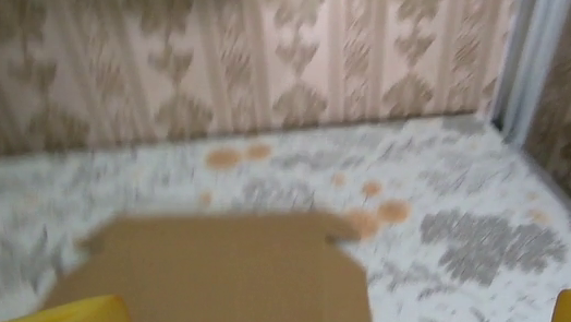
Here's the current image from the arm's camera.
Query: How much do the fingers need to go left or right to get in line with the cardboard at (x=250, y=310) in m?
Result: Left: 0.064 meters.
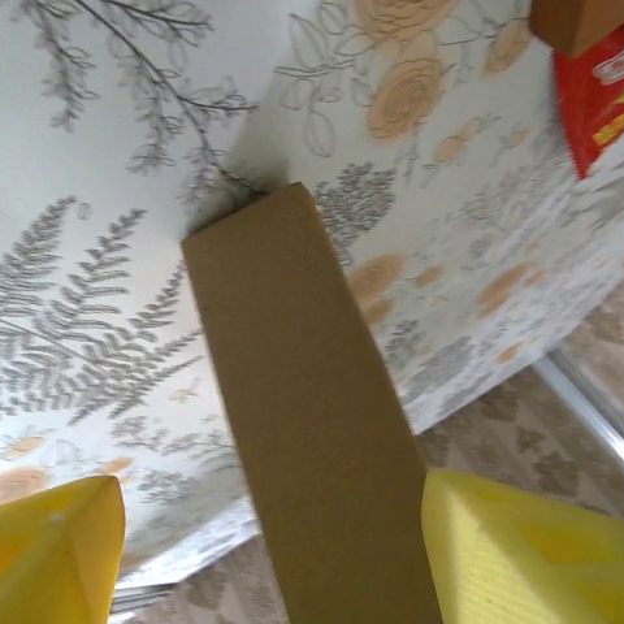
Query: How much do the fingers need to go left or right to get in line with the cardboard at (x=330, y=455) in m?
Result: Right: 0.013 meters.
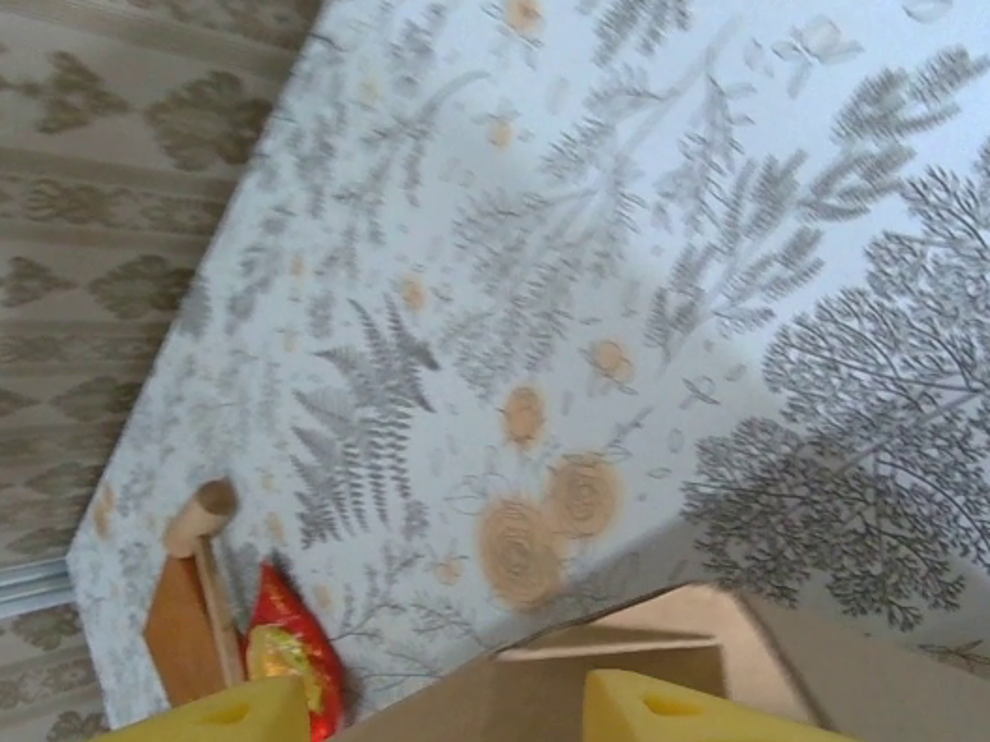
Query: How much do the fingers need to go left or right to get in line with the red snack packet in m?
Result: Left: 0.084 meters.
